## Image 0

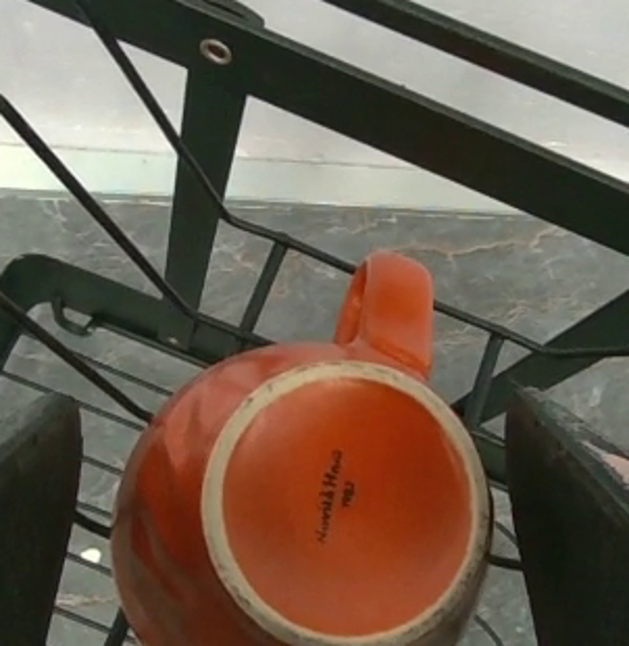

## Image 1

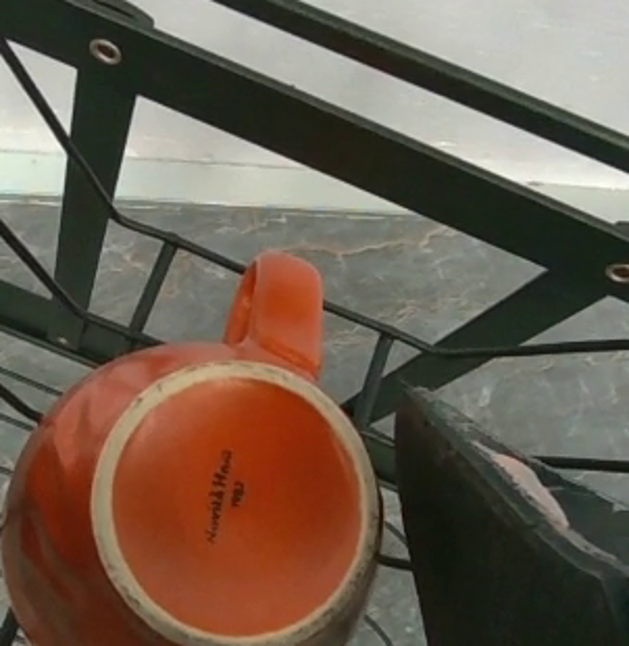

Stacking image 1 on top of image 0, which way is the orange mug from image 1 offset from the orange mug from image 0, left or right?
Left.
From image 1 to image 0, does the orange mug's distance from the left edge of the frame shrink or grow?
Grow.
